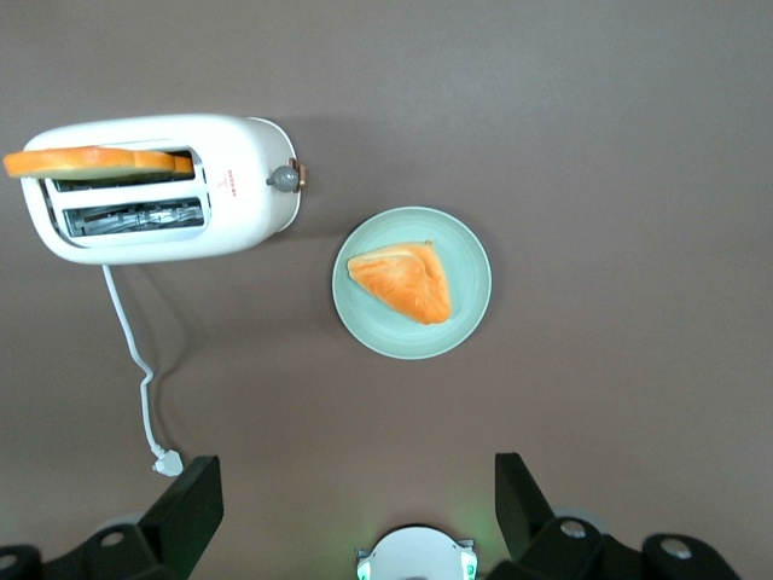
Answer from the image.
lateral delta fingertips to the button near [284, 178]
For the button near [284, 178]: 90 mm to the left.
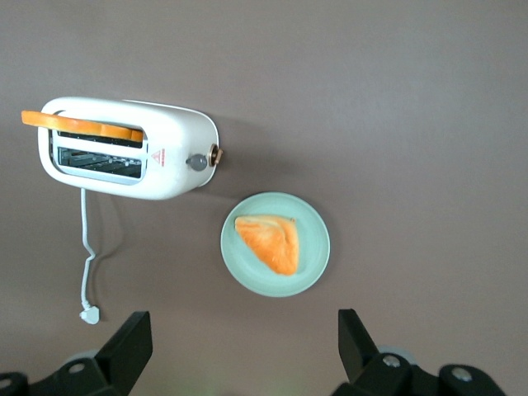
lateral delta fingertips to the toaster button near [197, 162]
For the toaster button near [197, 162]: 87 mm to the left.
